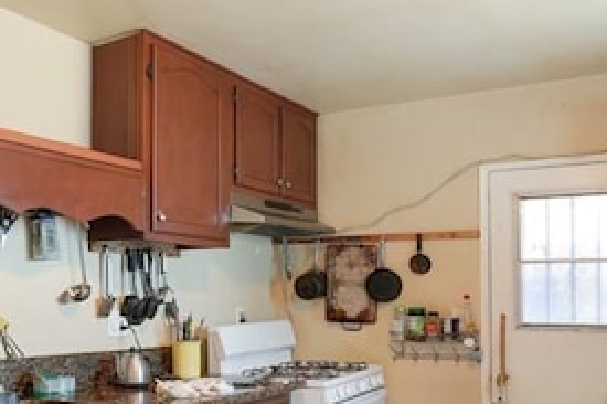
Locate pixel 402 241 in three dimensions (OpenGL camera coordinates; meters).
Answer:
(0.53, -0.23, -4.12)

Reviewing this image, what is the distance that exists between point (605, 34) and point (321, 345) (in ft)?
6.94

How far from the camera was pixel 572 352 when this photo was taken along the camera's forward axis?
12.1 feet

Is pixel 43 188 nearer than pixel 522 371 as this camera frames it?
Yes

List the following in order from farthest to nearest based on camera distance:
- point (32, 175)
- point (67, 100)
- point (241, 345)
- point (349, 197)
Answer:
point (349, 197) → point (241, 345) → point (67, 100) → point (32, 175)

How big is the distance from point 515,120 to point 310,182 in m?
1.11

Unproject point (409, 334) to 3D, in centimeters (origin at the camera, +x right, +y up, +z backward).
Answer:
(56, -72, -400)

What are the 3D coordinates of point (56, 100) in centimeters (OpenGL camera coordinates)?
(-98, 40, -286)

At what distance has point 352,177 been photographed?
4294mm

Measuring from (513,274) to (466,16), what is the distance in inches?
57.1

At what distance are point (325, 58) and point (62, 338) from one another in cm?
168

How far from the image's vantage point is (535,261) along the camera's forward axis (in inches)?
151

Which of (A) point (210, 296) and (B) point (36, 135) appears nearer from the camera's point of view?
(B) point (36, 135)

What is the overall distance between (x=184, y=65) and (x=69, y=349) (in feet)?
4.20

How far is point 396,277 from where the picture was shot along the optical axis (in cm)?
410

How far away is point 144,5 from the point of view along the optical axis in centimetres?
270

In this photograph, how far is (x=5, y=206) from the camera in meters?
2.26

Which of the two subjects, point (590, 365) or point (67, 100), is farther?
point (590, 365)

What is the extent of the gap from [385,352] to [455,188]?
96cm

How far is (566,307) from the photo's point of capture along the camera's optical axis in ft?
12.3

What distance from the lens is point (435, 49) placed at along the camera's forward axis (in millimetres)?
3359

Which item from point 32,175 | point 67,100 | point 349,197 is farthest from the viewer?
point 349,197

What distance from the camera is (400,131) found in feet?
13.8
